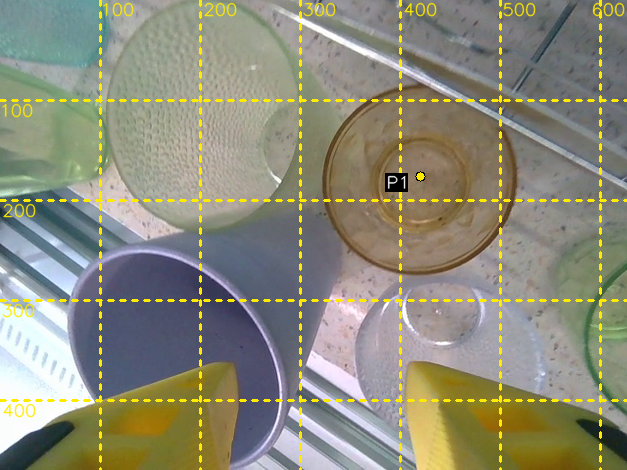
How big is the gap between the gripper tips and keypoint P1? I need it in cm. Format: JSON {"value_cm": 15.7}
